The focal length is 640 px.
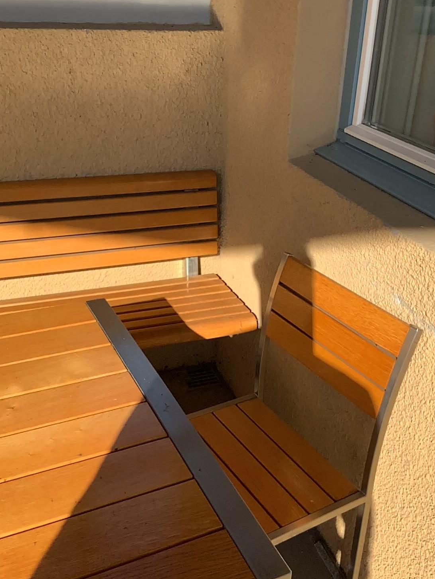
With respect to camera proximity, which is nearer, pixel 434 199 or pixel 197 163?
pixel 434 199

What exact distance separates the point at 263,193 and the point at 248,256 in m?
0.26

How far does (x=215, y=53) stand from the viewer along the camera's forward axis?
2.17 metres

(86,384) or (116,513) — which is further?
(86,384)

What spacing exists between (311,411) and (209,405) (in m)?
0.64

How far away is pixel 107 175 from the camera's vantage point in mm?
2215

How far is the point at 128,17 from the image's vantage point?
2072mm

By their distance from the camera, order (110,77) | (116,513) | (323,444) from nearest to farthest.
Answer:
(116,513)
(323,444)
(110,77)

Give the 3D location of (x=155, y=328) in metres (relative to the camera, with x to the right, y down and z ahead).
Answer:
(-0.19, 0.12, 2.02)

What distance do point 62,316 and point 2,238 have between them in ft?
2.52

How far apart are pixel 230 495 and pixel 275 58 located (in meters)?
1.25

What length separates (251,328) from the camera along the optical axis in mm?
2053

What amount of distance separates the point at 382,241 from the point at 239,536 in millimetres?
721

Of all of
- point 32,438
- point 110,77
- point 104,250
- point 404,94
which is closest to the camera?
point 32,438

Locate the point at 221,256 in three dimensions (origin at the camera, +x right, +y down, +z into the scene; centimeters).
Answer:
(2, -12, 235)

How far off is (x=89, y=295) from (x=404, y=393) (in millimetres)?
1259

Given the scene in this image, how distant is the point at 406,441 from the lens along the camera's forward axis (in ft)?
4.46

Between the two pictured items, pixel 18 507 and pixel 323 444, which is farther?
pixel 323 444

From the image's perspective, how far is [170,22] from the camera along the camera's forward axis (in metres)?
2.09

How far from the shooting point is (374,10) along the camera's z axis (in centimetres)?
162

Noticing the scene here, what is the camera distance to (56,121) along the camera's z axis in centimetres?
209

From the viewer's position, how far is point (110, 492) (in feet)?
3.21

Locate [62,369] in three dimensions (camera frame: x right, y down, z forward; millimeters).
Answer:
(-306, 160, 1277)
